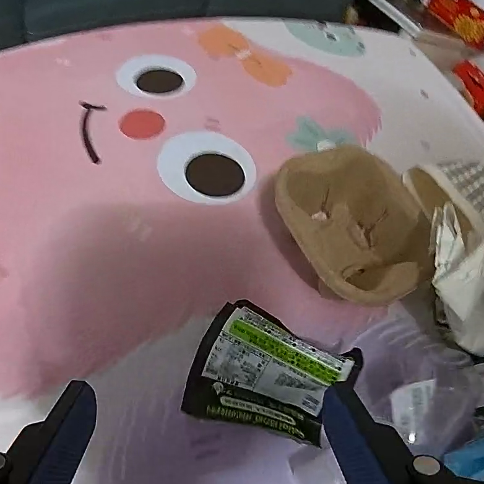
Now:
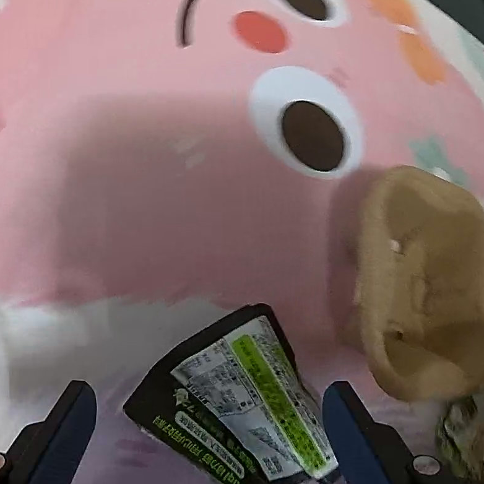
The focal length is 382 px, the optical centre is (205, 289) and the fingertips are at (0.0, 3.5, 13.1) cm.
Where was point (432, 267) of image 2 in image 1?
[356, 212]
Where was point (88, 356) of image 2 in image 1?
[141, 390]
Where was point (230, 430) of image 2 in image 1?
[266, 395]
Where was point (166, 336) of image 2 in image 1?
[187, 351]
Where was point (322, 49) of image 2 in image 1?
[189, 111]
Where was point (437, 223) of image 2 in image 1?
[338, 181]
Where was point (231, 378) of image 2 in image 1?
[242, 353]
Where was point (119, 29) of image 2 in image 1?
[50, 172]
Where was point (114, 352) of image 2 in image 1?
[157, 379]
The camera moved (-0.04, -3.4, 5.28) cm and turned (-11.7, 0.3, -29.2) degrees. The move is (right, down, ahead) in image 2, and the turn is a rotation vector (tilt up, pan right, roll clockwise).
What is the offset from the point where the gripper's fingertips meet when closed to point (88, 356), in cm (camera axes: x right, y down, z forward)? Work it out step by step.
In image 1: (141, 390)
Lens distortion: small
Corrected for the turn = (141, 390) rotated by (11.7, -0.3, 29.2) degrees = (119, 270)
Shift in y = 270 − 356 = -86 px
Pixels from centre = 270 − 289 = -19 px
Depth = (focal length × move down − pixels from centre × move ahead) ÷ shift = (382 × (-3.4) − (-19) × 5.28) ÷ (-86) = (-1298.8 − (-100.32)) ÷ (-86) = -1198.48 ÷ (-86) = 13.9 cm
Right of the camera ≈ -4.5 cm
Down from the camera ≈ 2.6 cm
Offset = (right, down, depth) − fingertips = (-4.5, 2.6, 13.9) − (0.0, 3.5, 13.1) = (-4.5, -0.9, 0.8) cm
Would the fingertips close on that exact spot? maybe
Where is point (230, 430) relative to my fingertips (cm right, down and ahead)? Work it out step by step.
In image 1: (266, 395)
Lens distortion: small
Corrected for the turn = (266, 395) rotated by (11.7, -0.3, 29.2) degrees = (224, 332)
Shift in y = 332 − 430 = -98 px
Pixels from centre = 332 − 289 = 43 px
Depth = (focal length × move down − pixels from centre × move ahead) ÷ shift = (382 × (-3.4) − 43 × 5.28) ÷ (-98) = (-1298.8 − 227.04) ÷ (-98) = -1525.84 ÷ (-98) = 15.6 cm
Right of the camera ≈ 1.1 cm
Down from the camera ≈ 6.1 cm
Offset = (right, down, depth) − fingertips = (1.1, 6.1, 15.6) − (0.0, 3.5, 13.1) = (1.1, 2.6, 2.5) cm
Would the fingertips close on that exact spot? no
